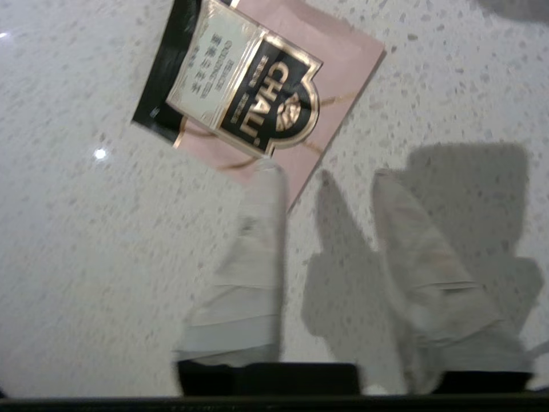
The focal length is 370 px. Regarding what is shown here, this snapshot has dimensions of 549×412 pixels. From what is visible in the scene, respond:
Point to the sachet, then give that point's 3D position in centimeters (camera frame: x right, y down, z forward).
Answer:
(257,91), at (-0.8, -5.5, 17.7)

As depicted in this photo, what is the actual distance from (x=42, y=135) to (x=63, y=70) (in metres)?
0.044

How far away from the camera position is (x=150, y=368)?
273mm

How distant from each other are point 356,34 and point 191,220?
131 mm

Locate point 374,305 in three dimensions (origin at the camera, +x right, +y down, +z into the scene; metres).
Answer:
(0.055, 0.055, 0.200)

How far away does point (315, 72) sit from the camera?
166mm

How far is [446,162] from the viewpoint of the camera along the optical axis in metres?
0.163

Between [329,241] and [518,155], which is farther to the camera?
[329,241]

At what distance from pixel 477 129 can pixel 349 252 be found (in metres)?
0.085

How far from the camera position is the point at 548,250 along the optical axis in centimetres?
16.2

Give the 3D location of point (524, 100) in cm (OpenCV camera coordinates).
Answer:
(10.4, -4.4, 14.5)

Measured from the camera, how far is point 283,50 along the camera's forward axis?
167 mm

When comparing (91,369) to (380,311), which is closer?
(380,311)

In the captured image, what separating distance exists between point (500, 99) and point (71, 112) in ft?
0.721

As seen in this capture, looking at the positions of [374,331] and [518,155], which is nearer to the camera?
[518,155]

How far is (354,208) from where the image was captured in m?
0.184

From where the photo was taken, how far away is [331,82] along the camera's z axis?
16.6cm

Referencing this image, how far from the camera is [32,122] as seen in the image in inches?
8.88
